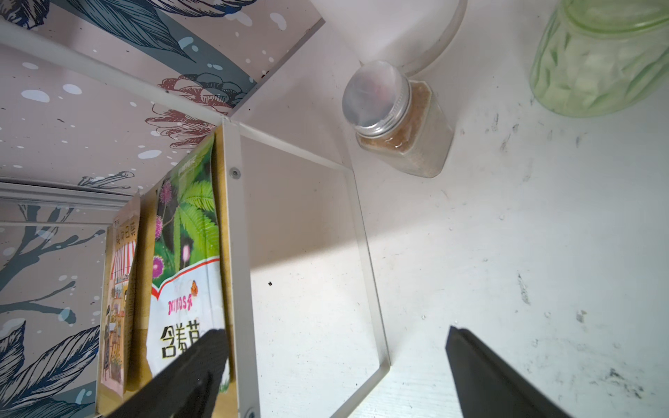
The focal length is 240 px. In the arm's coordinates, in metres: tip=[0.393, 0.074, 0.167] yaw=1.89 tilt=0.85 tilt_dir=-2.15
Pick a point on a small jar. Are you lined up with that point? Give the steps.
Small jar: pixel (393, 114)
Going straight down, the gripper lands at: (433, 290)
Offset right in the picture ≈ 0.011 m (measured in the arm's xy plane; from this camera angle, the point appears left of the landing spot)
Offset up in the picture ≈ 0.109 m
Picture right, in the arm's axes = (cos(yaw), sin(yaw)) = (cos(1.89), sin(1.89)) = (-0.314, 0.949)
Picture up, in the arm's axes = (-sin(yaw), cos(yaw)) = (-0.949, -0.314)
Move = offset right × picture right + offset up × picture up = 0.011 × (-0.314, 0.949) + 0.109 × (-0.949, -0.314) = (-0.107, -0.024) m
Goal = tip + move = (0.393, 0.074) + (-0.107, -0.024) = (0.286, 0.050) m
Length of the move = √((-0.107)² + (-0.024)²) = 0.110 m
Lined up (within 0.02 m)? 0.110 ≥ 0.02, so no
